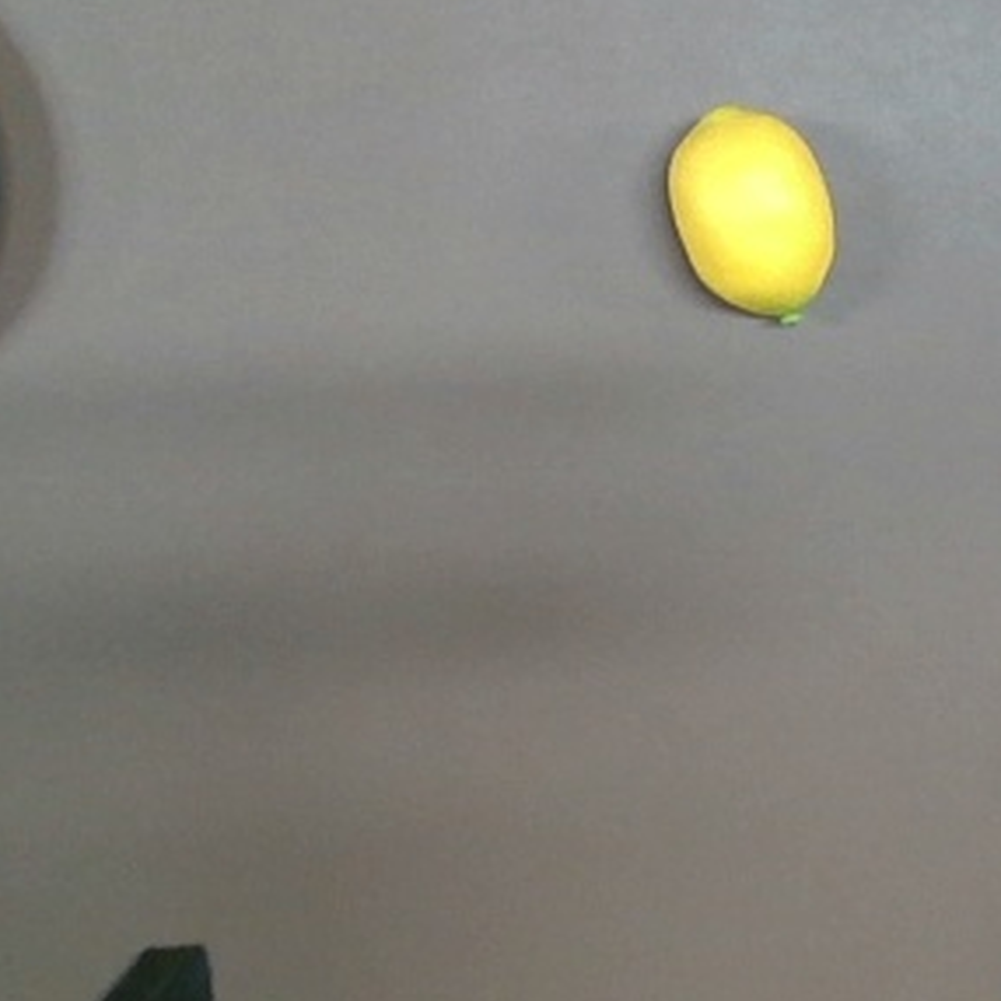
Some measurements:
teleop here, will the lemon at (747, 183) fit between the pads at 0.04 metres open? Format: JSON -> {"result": false}
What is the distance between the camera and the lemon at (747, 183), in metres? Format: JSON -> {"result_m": 0.530}
